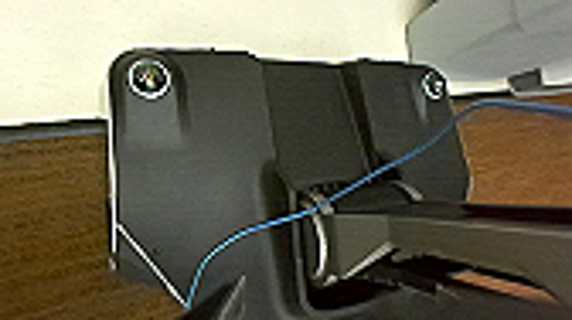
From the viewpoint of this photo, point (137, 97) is 422 mm away.
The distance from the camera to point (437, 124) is 626 mm.
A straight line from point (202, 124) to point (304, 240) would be 219 mm long.
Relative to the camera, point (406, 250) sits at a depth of 306 mm.
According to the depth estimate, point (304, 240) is 405 mm from the camera.
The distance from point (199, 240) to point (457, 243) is 301 mm.
